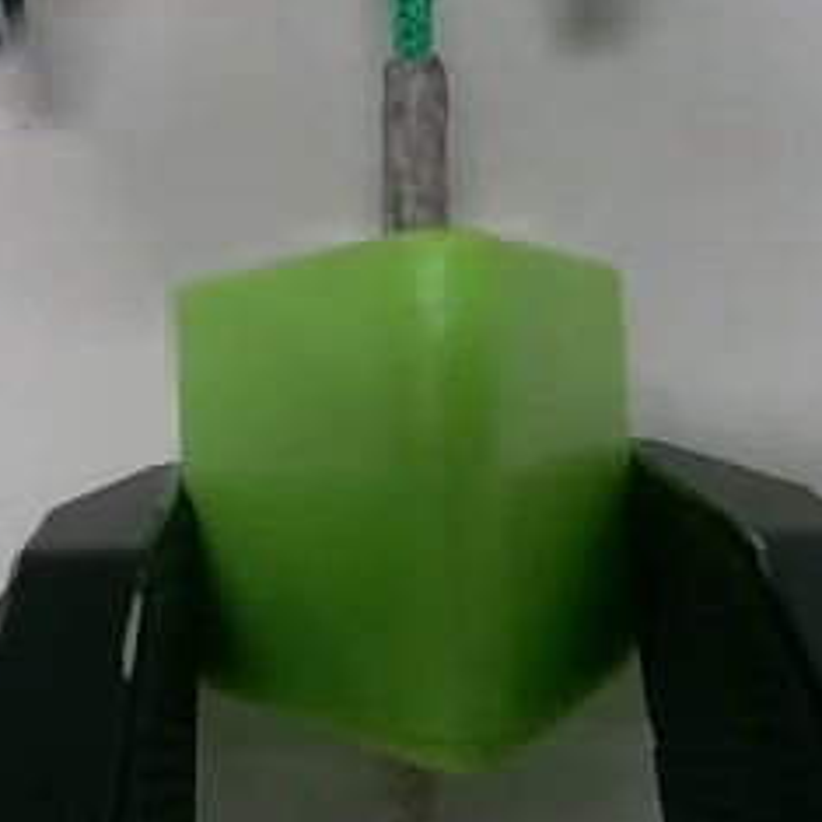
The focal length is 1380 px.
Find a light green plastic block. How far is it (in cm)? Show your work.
Location: (404, 407)
Edges: (395, 241), (420, 765)
Apparent span = √((420 − 395)² + (765 − 241)²) = 525 px
Actual span ≈ 3.0 cm
Distance = focal length × actual span / apparent span = 1380 × 3.0 / 525 = 7.9 cm
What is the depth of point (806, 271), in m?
0.106
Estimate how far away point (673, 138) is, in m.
0.108
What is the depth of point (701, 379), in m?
0.103
